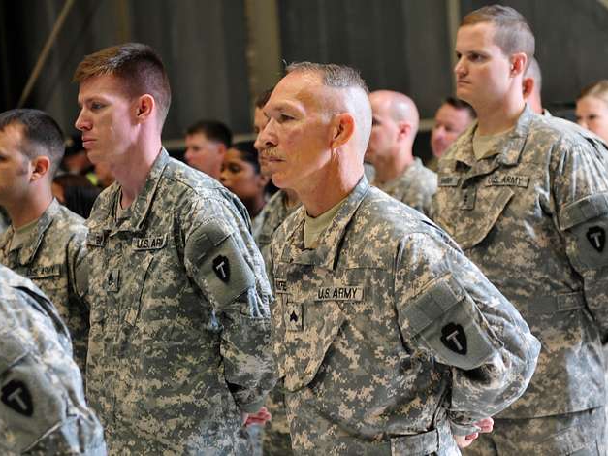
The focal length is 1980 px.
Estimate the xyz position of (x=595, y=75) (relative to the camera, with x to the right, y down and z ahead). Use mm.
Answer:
(1553, -813, 10557)

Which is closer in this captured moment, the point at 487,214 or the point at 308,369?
the point at 308,369

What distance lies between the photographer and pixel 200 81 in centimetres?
1586

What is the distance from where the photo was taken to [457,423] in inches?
165

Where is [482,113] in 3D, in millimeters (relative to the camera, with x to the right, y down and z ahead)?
(574, -370, 6379)

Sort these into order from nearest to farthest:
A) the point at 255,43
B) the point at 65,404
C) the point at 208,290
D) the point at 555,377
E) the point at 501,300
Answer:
the point at 65,404 < the point at 501,300 < the point at 208,290 < the point at 555,377 < the point at 255,43

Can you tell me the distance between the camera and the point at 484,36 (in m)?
6.37

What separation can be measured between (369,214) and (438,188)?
2.44 m

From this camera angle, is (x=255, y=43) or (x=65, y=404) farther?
(x=255, y=43)

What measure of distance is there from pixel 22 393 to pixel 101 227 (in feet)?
7.49

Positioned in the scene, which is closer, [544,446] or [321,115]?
[321,115]

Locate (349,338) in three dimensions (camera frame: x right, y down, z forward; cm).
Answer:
(9, 23, 410)

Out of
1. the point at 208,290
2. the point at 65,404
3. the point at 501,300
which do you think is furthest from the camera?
the point at 208,290

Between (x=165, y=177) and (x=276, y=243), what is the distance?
0.81 m

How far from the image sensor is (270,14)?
47.2 feet

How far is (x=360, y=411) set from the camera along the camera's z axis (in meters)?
4.01

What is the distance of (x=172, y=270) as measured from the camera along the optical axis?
198 inches

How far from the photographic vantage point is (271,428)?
7.36 meters

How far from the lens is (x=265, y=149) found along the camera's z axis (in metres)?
4.43

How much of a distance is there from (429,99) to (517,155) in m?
6.40

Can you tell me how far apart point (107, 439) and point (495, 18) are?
2099 millimetres

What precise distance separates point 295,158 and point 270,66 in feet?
33.6

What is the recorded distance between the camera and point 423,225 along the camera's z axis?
4103 mm
